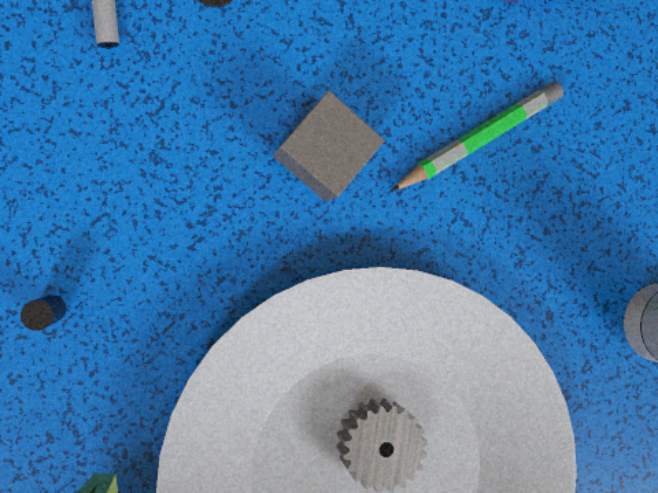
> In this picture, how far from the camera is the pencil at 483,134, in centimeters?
36.9
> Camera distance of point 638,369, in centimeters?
39.7
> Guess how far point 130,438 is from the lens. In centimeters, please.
34.6
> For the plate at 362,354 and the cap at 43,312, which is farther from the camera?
plate
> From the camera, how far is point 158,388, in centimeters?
34.8
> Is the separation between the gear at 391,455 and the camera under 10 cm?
No
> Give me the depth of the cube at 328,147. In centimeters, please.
32.8
